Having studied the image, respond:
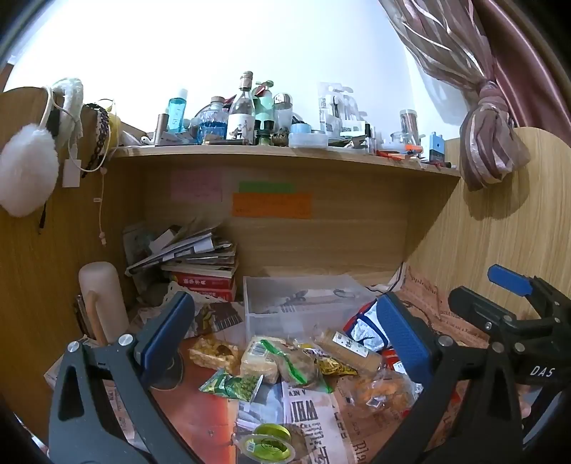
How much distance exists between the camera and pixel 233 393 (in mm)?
203

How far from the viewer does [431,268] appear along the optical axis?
48.3 centimetres

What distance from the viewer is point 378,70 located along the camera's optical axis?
1.745ft

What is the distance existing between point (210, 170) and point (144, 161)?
0.588 ft

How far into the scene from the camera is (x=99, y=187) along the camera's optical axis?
302 millimetres

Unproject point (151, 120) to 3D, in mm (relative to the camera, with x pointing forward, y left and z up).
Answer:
(490, 391, 320)

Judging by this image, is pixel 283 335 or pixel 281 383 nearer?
pixel 281 383

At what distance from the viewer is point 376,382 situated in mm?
206

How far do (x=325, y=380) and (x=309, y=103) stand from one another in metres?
0.64

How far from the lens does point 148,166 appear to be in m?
0.48

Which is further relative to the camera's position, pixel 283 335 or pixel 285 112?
pixel 285 112

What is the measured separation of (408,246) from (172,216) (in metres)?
0.70

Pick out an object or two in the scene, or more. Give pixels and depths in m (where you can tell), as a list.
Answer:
- wood-grain panel (357, 221): 0.596 m
- clear bin (303, 303)

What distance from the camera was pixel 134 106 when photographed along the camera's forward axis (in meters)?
0.47

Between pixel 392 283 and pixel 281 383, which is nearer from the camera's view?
pixel 281 383

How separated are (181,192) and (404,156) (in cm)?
53.9

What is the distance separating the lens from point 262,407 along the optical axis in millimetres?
206

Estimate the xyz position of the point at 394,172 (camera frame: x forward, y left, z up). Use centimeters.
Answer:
(45.8, -25.7, 13.7)
